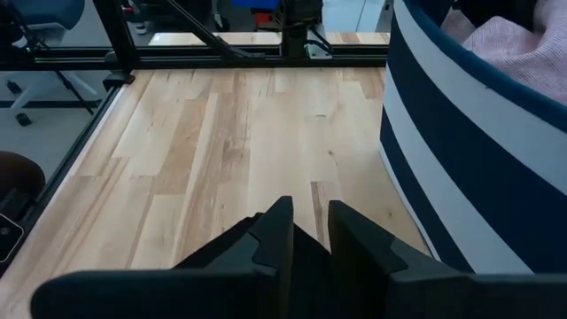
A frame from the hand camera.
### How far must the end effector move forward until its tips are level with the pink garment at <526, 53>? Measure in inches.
5 in

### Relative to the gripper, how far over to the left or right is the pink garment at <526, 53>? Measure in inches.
right 7 in

